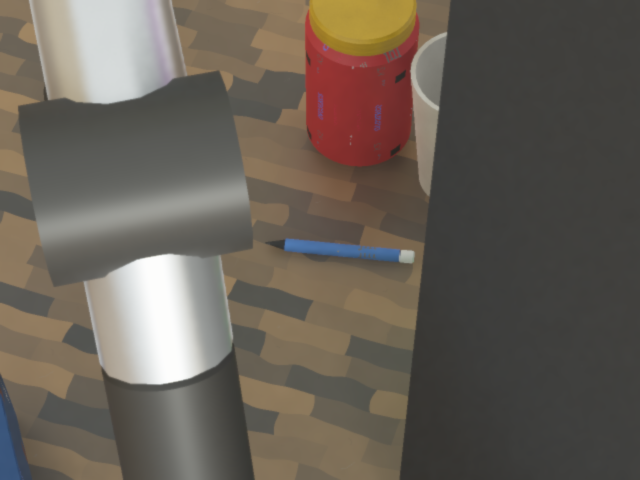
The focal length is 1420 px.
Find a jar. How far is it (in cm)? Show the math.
Location: (360, 78)
Edge pixels: (306, 83), (411, 83)
Span in the image = 411 − 306 = 105 px
True span ≈ 6.9 cm
Depth = focal length × true span ÷ span in the image = 1420 × 6.9 ÷ 105 = 93.3 cm
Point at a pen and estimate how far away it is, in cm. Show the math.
Location: (344, 250)
Edge pixels: (265, 242), (413, 257)
Span in the image = √((413 − 265)² + (257 − 242)²) = 149 px
True span ≈ 9.8 cm
Depth = focal length × true span ÷ span in the image = 1420 × 9.8 ÷ 149 = 93.4 cm
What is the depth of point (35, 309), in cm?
91.3
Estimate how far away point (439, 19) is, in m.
1.06
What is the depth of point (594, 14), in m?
0.40
